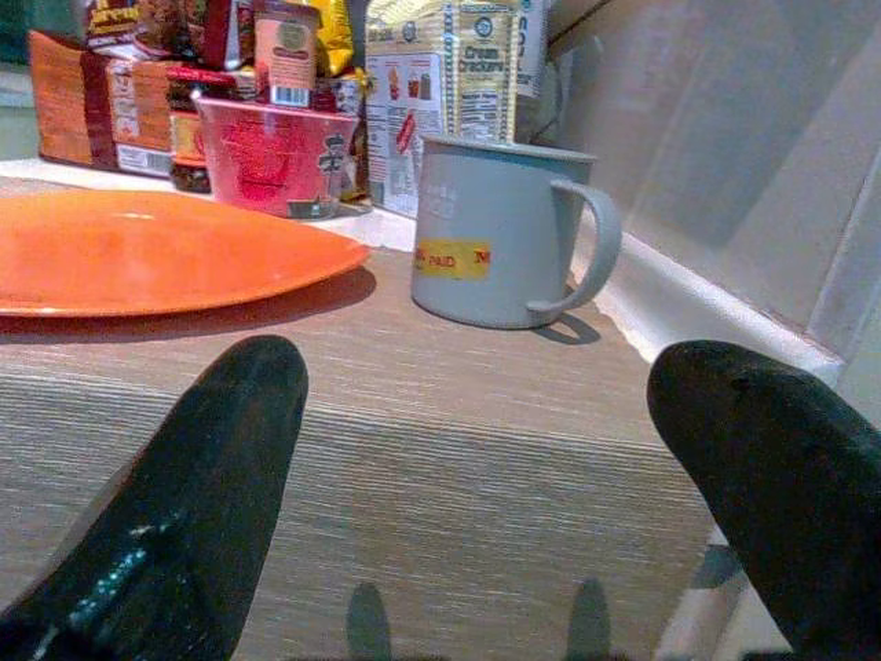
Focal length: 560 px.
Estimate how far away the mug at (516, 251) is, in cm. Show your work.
Actual size ≈ 8.1 cm
Edge pixels: (511, 328), (525, 144)
Apparent size = √((525 - 511)² + (328 - 144)²) = 185 px
Distance = focal length · actual size / apparent size = 560 · 8.1 / 185 = 24.5 cm
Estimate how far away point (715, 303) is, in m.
0.228
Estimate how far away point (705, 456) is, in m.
0.087
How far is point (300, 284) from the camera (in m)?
0.233
